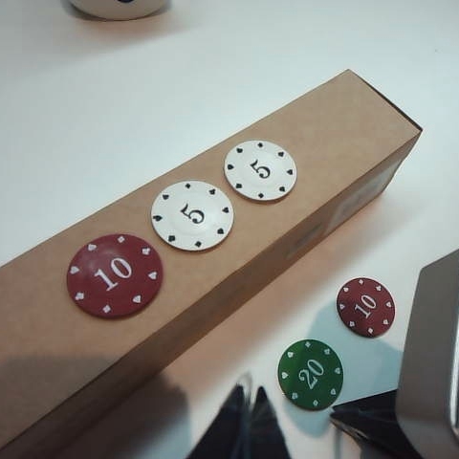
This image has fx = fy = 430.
**Question:** Which direction should a lid resting on the green chip at (311,372) be shifted in the image to cover the dark red chip at (115,274) instead, right or left?
**Answer:** Left.

**Question:** If a robot used the green chip at (311,372)'s position as its estimate of where the dark red chip at (115,274) is, which way would that estimate be off in the image, left or right?
**Answer:** Right.

**Question:** Suppose you stand behind the camera facing the same way. Which shoulder, right or left, is the box at (57,365) closer to?
**Answer:** Left.

